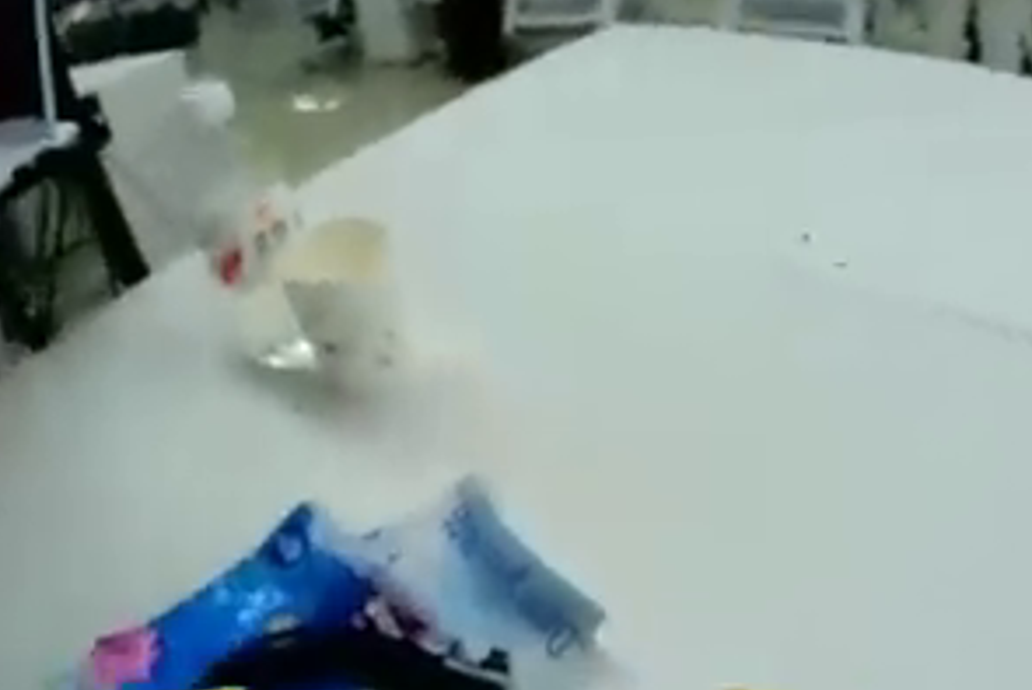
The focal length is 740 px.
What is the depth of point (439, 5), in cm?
311.1
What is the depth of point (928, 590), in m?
0.24
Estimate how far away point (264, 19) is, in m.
4.33
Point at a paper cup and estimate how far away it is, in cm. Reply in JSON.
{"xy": [348, 352], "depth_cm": 39.7}
